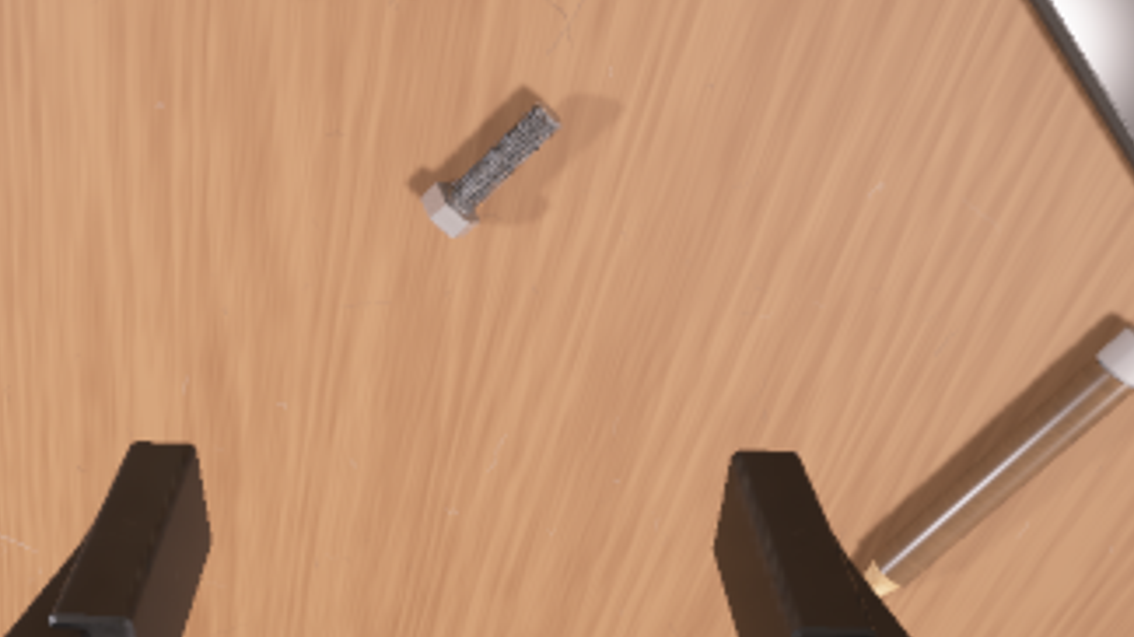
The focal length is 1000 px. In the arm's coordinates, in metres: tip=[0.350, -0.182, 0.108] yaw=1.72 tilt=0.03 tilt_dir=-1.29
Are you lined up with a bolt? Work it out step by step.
Bolt: at (488, 173)
Spot straight below the gripper: (481, 115)
Offset right in the picture ≈ 0.002 m
Offset up in the picture ≈ -0.010 m
Picture right, in the arm's axes = (cos(yaw), sin(yaw)) = (cos(1.72), sin(1.72)) = (-0.149, 0.989)
Picture up, in the arm's axes = (-sin(yaw), cos(yaw)) = (-0.989, -0.149)
Move = offset right × picture right + offset up × picture up = 0.002 × (-0.149, 0.989) + (-0.010) × (-0.989, -0.149) = (0.010, 0.003) m
Target = tip + move = (0.350, -0.182) + (0.010, 0.003) = (0.360, -0.179) m
Length of the move = √(0.010² + 0.003²) = 0.010 m
Lined up (within 0.02 m)? 0.010 < 0.02, so yes
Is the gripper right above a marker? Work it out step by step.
Marker: at (1020, 456)
Spot straight below the gripper: (481, 115)
Offset right in the picture ≈ 0.143 m
Offset up in the picture ≈ -0.086 m
Picture right, in the arm's axes = (cos(yaw), sin(yaw)) = (cos(1.72), sin(1.72)) = (-0.149, 0.989)
Picture up, in the arm's axes = (-sin(yaw), cos(yaw)) = (-0.989, -0.149)
Move = offset right × picture right + offset up × picture up = 0.143 × (-0.149, 0.989) + (-0.086) × (-0.989, -0.149) = (0.064, 0.154) m
Target = tip + move = (0.350, -0.182) + (0.064, 0.154) = (0.414, -0.028) m
Length of the move = √(0.064² + 0.154²) = 0.167 m
Lined up (within 0.02 m)? 0.167 ≥ 0.02, so no
